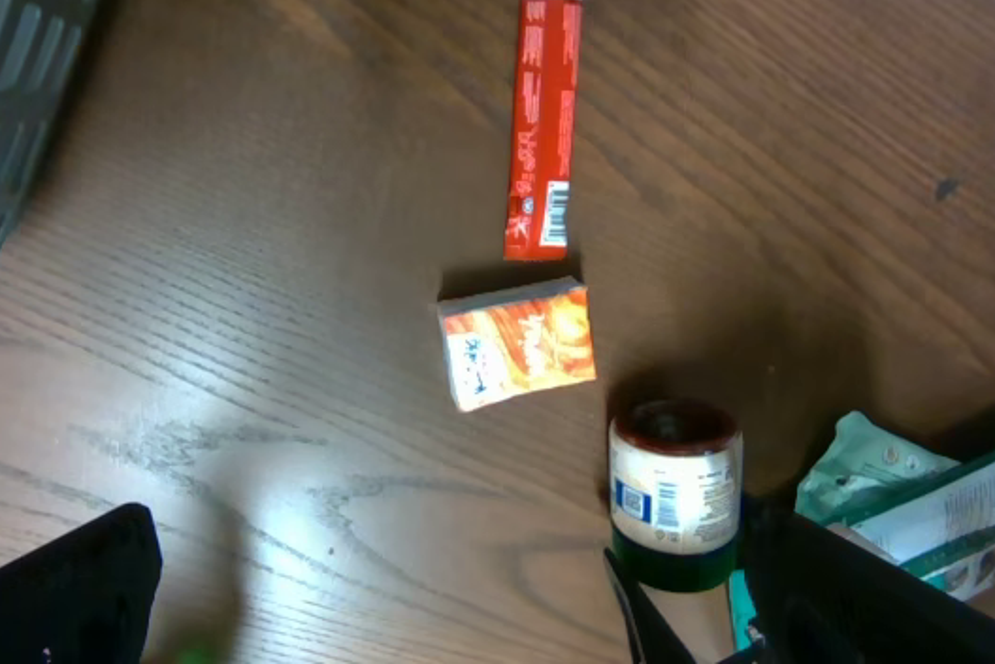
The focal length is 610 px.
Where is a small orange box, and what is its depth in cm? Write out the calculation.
Pixel: (515, 331)
Edge pixels: (447, 358), (589, 330)
Apparent size = √((589 − 447)² + (358 − 330)²) = 145 px
Actual size ≈ 7.2 cm
Depth = focal length × actual size ÷ apparent size = 610 × 7.2 ÷ 145 = 30.3 cm
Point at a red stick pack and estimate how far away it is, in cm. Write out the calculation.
Pixel: (549, 19)
Edge pixels: (514, 120), (573, 124)
Apparent size = √((573 − 514)² + (124 − 120)²) = 59 px
Actual size ≈ 2.9 cm
Depth = focal length × actual size ÷ apparent size = 610 × 2.9 ÷ 59 = 30.0 cm
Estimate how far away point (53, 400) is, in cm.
29.7
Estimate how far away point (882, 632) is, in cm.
6.7
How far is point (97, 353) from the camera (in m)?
0.295
